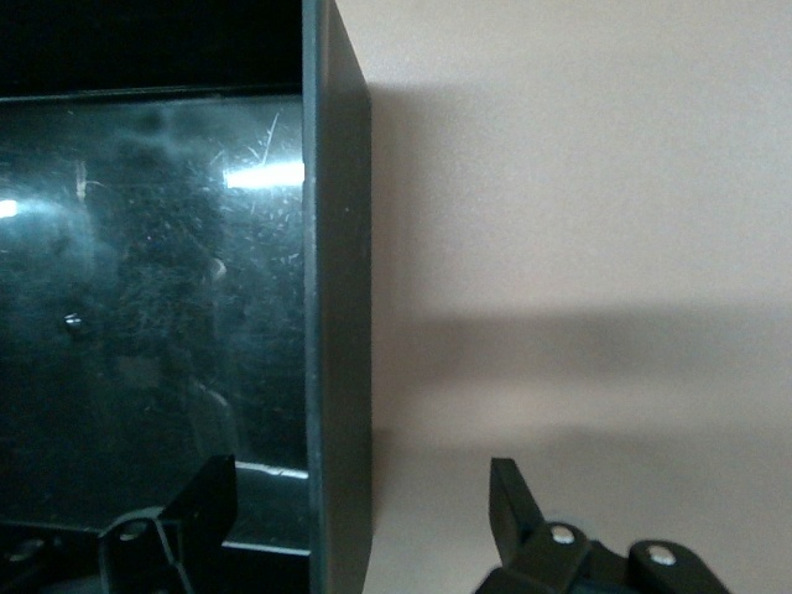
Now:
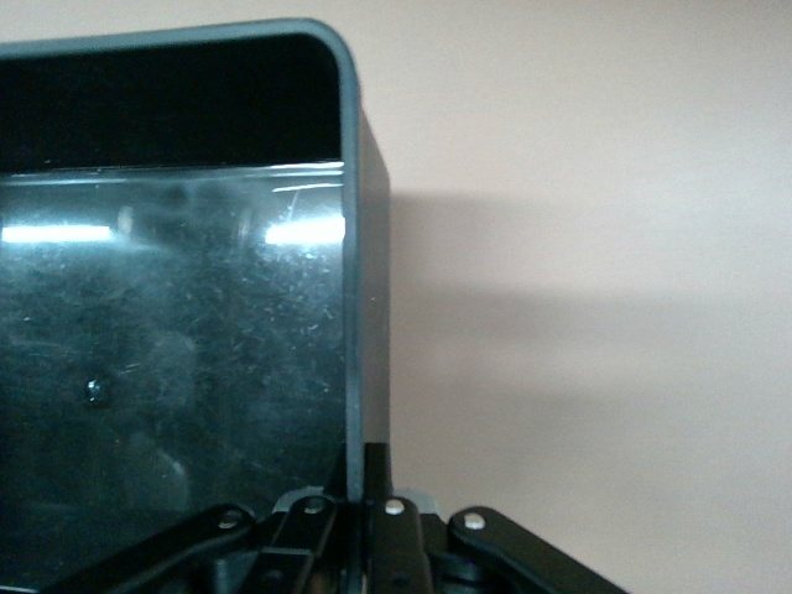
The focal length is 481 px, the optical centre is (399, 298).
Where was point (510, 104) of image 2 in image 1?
out of view
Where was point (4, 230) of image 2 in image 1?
out of view
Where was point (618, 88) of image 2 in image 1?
out of view
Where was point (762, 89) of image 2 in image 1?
out of view
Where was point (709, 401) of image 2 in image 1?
out of view
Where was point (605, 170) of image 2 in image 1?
out of view
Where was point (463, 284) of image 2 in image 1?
out of view
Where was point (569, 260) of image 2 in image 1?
out of view
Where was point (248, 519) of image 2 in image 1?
on the gripper
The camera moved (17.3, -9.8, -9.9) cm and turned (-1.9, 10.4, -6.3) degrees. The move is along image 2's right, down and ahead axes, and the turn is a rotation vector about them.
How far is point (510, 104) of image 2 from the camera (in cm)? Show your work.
Same point in image 1: out of view, so can't triangulate
Depth ≈ 29.2 cm
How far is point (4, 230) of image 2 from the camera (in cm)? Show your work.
Same point in image 1: out of view, so can't triangulate
Depth ≈ 23.7 cm
